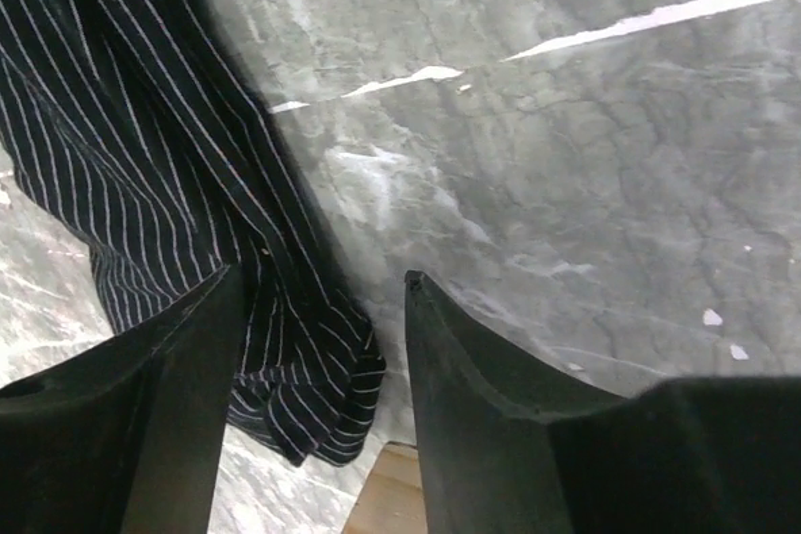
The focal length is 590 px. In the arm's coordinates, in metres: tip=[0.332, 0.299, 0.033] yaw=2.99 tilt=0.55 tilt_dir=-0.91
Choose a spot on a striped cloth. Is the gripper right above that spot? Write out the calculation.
Striped cloth: at (140, 138)
Going straight down, the gripper lands at: (353, 241)
Offset right in the image: about -0.052 m
Offset up in the image: about 0.029 m
Image right, in the arm's axes = (cos(yaw), sin(yaw)) = (cos(2.99), sin(2.99)) = (-0.989, 0.151)
Image up, in the arm's axes = (-sin(yaw), cos(yaw)) = (-0.151, -0.989)
Move = offset right * image right + offset up * image up = -0.052 * (-0.989, 0.151) + 0.029 * (-0.151, -0.989) = (0.047, -0.037) m
Goal = tip + move = (0.332, 0.299) + (0.047, -0.037) = (0.379, 0.262) m
Length of the move = sqrt(0.047^2 + (-0.037)^2) = 0.060 m
Lined up (within 0.02 m)? 0.060 >= 0.02, so no
